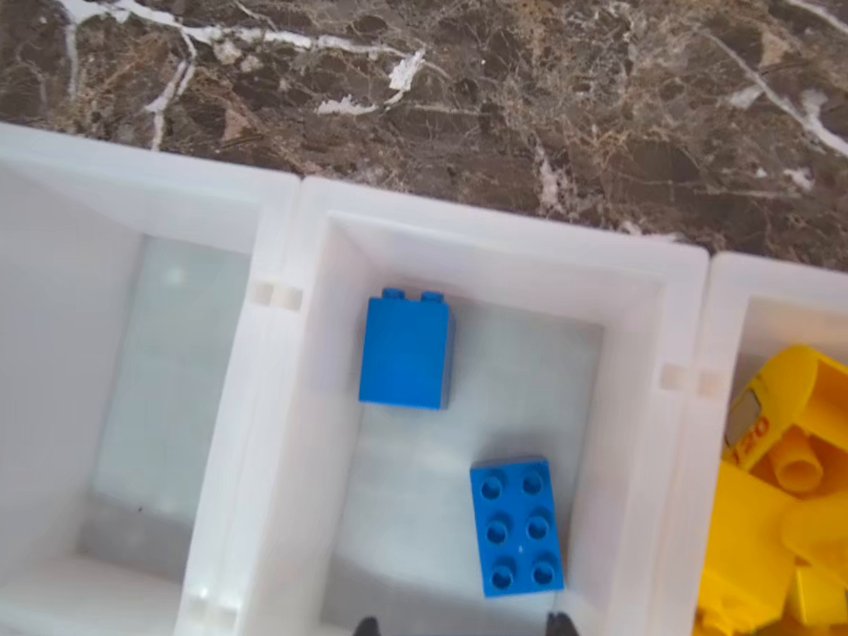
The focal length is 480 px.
- Picture-wise, does getting the blue lego at pixel (x=408, y=343) to the blue brick at pixel (x=512, y=485) require moving it down or up?
- Down.
- if the fingers only open to 2 centimeters, is the blue brick at pixel (x=512, y=485) too wide for them?
- Yes.
- width of the blue lego at pixel (x=408, y=343) more than 6 centimeters?
- No.
